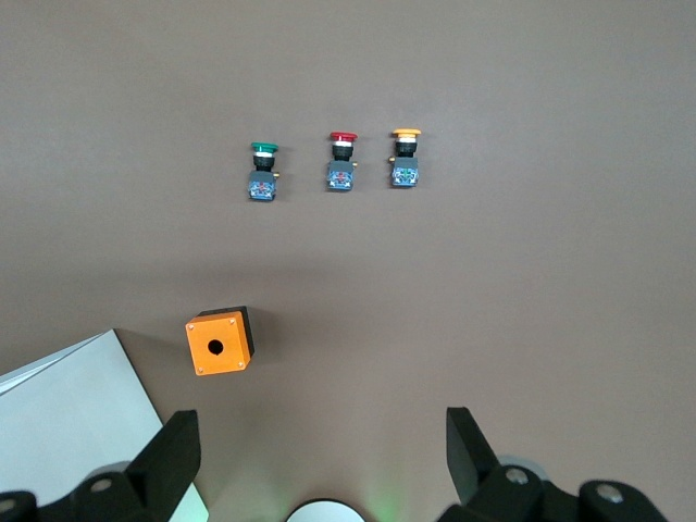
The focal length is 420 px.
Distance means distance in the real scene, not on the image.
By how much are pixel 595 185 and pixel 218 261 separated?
1.855ft

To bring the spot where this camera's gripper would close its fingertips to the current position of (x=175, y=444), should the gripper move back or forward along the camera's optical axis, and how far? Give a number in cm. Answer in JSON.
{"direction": "back", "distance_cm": 3.5}

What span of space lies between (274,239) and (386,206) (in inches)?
6.77

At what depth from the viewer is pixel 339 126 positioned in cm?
59.4

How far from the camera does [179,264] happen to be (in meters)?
0.630

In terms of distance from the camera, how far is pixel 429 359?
655 millimetres

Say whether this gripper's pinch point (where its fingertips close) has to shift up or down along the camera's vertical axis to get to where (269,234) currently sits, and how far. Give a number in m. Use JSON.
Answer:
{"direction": "up", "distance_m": 0.102}

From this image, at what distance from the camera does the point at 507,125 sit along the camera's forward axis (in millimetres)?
593

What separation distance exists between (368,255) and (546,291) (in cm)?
27.7

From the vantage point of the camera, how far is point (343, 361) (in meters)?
0.656

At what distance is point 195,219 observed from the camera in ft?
2.029

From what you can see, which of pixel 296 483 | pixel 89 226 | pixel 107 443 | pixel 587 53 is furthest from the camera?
pixel 296 483

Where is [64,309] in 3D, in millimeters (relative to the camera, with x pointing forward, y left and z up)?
(641, 440, -72)

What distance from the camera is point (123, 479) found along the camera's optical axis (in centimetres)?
10.6

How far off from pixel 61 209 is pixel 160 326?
0.736 feet

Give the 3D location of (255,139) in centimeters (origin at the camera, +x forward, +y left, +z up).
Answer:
(59.9, 13.6, 17.5)

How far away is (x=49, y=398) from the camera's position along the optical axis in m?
0.477

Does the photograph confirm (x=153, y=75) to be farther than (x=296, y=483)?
No

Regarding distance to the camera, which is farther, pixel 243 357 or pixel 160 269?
pixel 160 269

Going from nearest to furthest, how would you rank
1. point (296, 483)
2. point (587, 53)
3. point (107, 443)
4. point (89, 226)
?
point (107, 443) < point (587, 53) < point (89, 226) < point (296, 483)

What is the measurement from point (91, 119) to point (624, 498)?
0.707 metres

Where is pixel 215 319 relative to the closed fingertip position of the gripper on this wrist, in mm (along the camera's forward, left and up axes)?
(422, 177, -19)

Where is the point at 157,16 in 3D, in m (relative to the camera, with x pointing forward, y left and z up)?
(0.569, 0.264, 0.336)

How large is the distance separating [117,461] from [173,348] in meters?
0.169

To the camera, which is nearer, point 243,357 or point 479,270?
point 243,357

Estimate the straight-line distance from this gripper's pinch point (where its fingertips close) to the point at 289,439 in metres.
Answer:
0.571

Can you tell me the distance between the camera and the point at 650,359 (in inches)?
25.74
